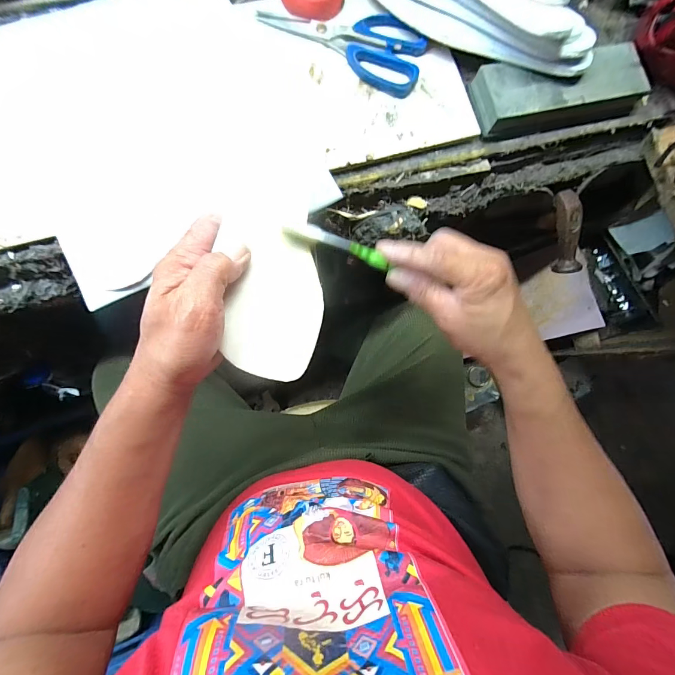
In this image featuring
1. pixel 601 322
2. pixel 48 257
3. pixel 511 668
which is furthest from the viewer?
pixel 601 322

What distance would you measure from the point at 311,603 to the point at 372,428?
26.0 cm

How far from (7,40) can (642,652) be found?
694 mm

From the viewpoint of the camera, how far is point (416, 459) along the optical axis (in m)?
0.450

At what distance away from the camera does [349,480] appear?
0.367m

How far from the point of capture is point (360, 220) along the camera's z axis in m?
0.391

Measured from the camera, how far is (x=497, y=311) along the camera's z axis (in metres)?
0.264

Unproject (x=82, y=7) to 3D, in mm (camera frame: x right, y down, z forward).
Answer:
(-252, -326, 343)

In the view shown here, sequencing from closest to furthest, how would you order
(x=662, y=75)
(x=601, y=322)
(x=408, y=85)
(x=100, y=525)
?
1. (x=100, y=525)
2. (x=408, y=85)
3. (x=662, y=75)
4. (x=601, y=322)

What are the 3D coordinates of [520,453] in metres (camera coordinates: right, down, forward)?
(0.169, 0.107, 0.321)

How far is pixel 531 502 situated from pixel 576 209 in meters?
0.366

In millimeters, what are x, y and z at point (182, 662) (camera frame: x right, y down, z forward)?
(-91, 191, 204)

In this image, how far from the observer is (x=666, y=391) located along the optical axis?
1.077 meters

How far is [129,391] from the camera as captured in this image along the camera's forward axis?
0.809ft

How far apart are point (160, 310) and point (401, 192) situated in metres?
0.278

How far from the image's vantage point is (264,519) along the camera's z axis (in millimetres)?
323

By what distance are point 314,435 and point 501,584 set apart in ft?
0.922

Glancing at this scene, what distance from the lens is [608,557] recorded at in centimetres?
28.2

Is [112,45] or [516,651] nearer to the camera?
[516,651]

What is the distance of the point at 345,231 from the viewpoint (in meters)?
0.399

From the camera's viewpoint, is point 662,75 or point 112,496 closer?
point 112,496

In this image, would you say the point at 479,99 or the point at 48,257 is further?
the point at 479,99

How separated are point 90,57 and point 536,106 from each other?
444mm
